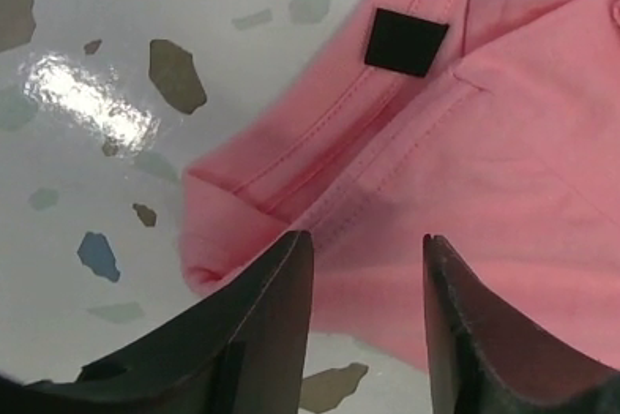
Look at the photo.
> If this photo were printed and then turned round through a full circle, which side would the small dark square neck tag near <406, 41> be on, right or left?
right
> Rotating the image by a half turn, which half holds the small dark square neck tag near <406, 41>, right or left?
left
